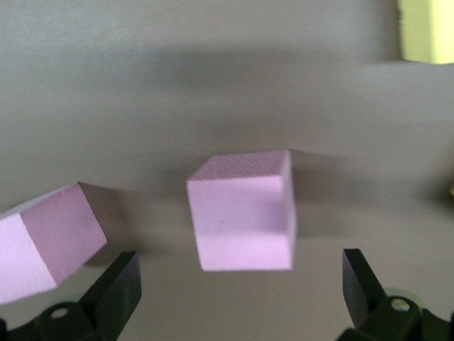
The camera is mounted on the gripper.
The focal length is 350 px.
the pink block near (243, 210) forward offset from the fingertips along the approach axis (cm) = 4.5
